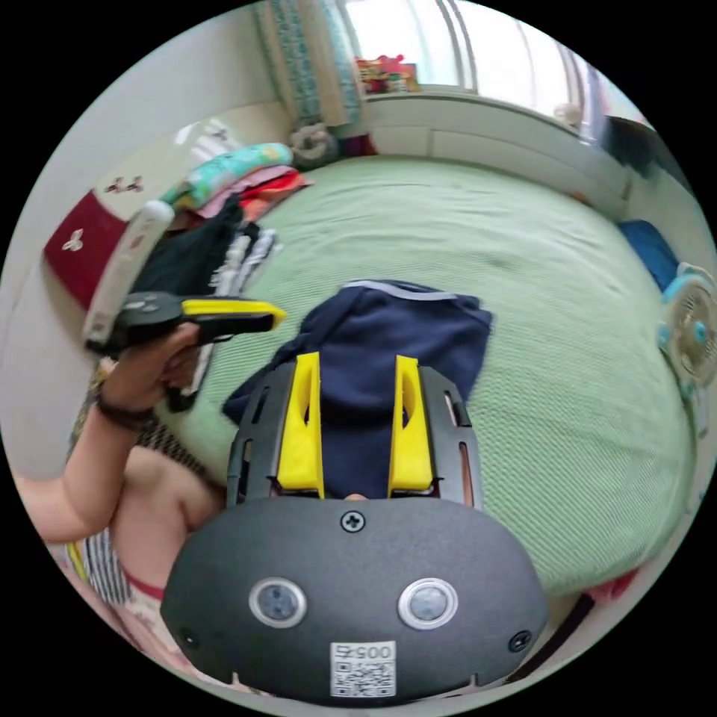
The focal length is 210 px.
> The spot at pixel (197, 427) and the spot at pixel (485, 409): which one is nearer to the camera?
The spot at pixel (485, 409).
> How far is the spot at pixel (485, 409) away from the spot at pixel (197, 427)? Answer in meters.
0.468 metres.
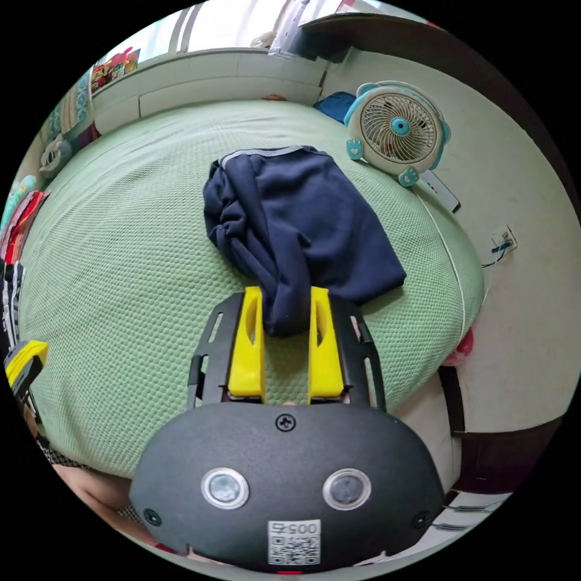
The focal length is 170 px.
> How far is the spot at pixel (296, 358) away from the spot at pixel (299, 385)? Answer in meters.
0.032 metres.
